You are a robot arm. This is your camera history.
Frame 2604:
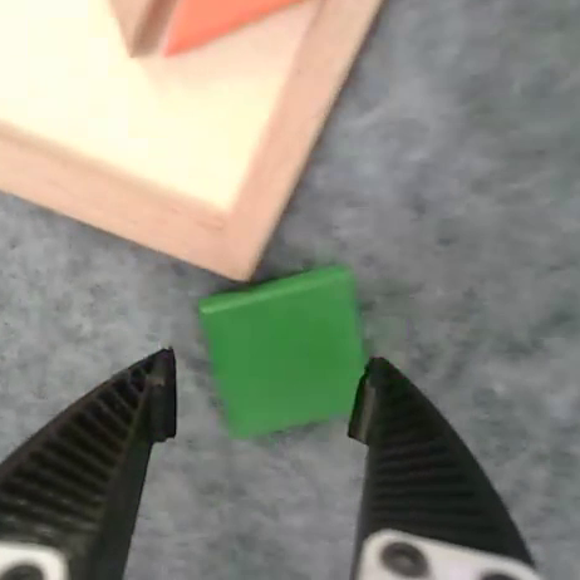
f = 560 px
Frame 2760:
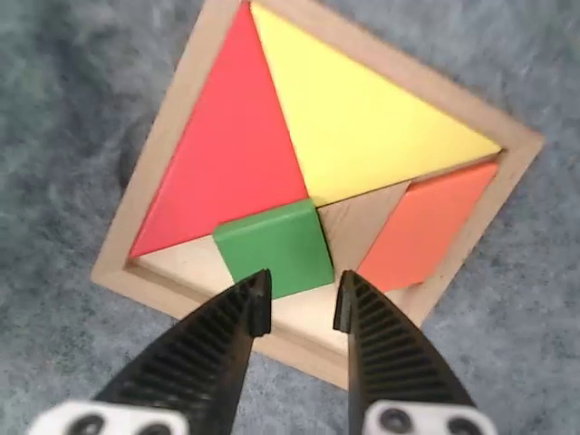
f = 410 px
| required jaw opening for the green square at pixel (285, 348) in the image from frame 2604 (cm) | 3.4 |
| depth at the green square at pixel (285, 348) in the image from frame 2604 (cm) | 12.8 |
